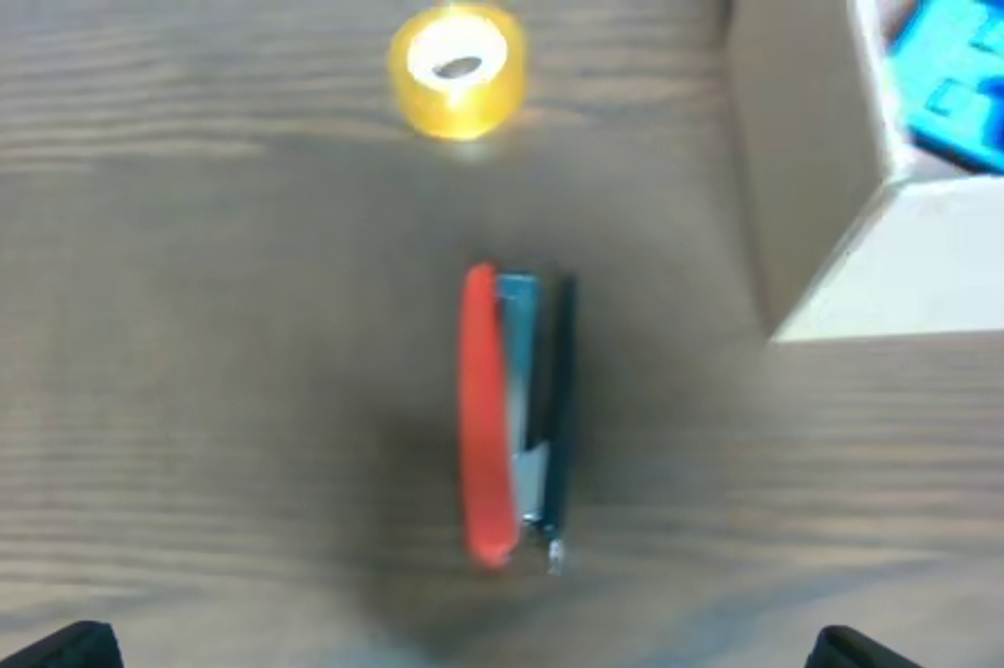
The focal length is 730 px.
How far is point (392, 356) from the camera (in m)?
0.268
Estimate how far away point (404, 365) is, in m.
0.266
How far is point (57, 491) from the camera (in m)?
0.266
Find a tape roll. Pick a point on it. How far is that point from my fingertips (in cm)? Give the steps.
Where the fingertips would meet: at (447, 664), depth ≈ 9.5 cm
Tape roll: at (458, 48), depth ≈ 29.4 cm
Ahead = object depth − fingertip depth = 29.4 − 9.5 = 19.9 cm
Right of the fingertips ≈ 0.2 cm
Down from the fingertips ≈ -17.8 cm
Distance = √(ahead² + right² + down²) = √(19.9² + 0.2² + (-17.8)²) = 26.7 cm
